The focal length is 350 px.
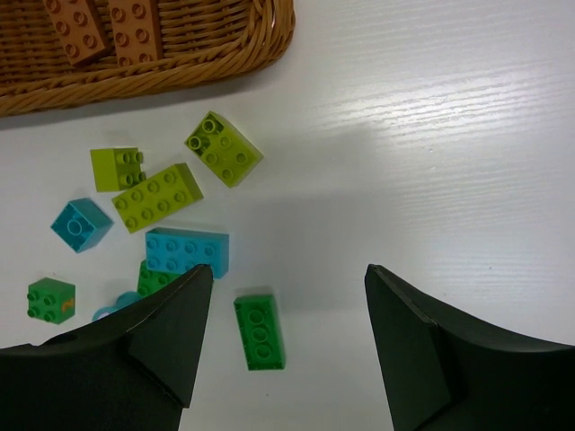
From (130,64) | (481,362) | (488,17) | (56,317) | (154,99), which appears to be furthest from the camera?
(56,317)

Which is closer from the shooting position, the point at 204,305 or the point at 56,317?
the point at 204,305

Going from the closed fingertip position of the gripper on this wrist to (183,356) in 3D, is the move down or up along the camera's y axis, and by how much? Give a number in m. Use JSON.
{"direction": "down", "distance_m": 0.022}

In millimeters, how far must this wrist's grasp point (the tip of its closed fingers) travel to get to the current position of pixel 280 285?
142

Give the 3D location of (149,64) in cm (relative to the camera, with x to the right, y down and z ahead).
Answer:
(-8.5, -9.2, 20.7)

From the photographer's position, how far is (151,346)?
0.280 ft

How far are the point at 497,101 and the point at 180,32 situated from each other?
22.3 centimetres

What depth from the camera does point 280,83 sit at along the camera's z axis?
0.25 m

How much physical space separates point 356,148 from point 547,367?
21.9 centimetres

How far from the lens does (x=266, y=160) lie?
0.872 feet

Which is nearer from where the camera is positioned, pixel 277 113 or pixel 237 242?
pixel 277 113

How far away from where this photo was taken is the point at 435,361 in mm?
80

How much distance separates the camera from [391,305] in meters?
0.11

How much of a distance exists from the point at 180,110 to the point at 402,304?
231mm

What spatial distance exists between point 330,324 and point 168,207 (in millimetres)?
157

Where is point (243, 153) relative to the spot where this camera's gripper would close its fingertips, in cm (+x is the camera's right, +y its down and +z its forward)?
(-3.3, -6.8, 9.7)

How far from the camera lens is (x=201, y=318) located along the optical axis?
13.3 cm

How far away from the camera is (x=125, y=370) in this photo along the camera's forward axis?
0.237 ft

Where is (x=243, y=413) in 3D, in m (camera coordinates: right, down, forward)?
(-0.046, 0.178, 0.322)

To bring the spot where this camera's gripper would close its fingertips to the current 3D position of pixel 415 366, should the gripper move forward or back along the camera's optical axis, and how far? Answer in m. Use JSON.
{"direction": "back", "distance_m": 0.056}

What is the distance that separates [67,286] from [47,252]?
0.120ft

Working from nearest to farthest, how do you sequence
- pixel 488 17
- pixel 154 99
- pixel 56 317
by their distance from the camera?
pixel 488 17 < pixel 154 99 < pixel 56 317

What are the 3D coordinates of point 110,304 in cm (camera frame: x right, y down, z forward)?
(-16.7, 7.8, 32.0)

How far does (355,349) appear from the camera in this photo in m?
0.29

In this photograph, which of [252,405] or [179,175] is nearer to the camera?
[179,175]

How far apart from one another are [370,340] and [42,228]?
0.993ft

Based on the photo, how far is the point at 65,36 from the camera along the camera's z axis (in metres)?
0.25
